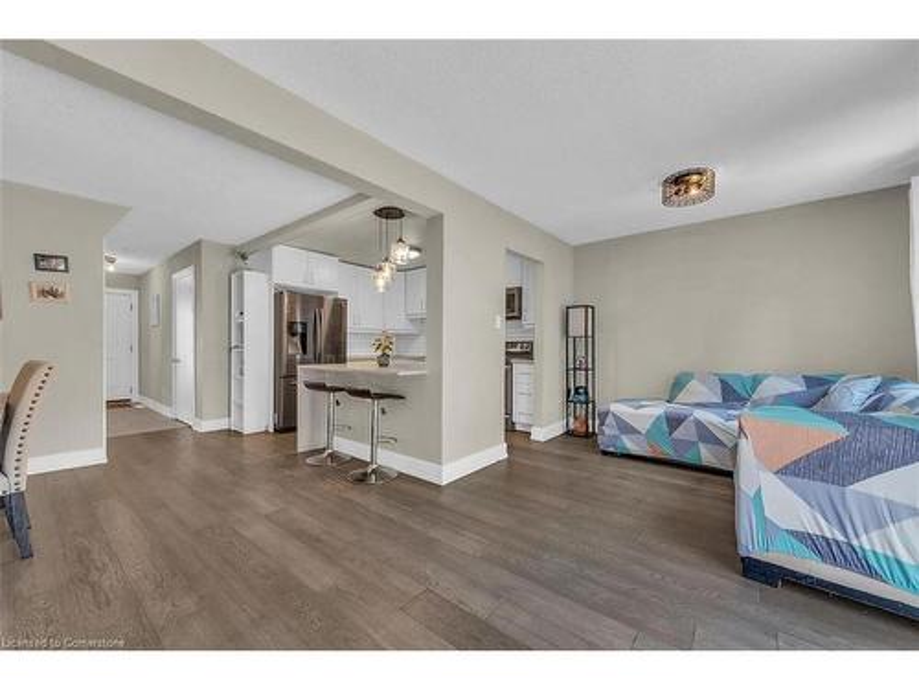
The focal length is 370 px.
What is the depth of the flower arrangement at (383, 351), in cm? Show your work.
Opposite edges: (383, 331), (383, 367)
Real span ~ 32.4 cm
Span in the image = 367 - 331 = 36 px
Distance from the camera = focal length * real span / span in the image = 370 * 32.4 / 36 = 333.0 cm
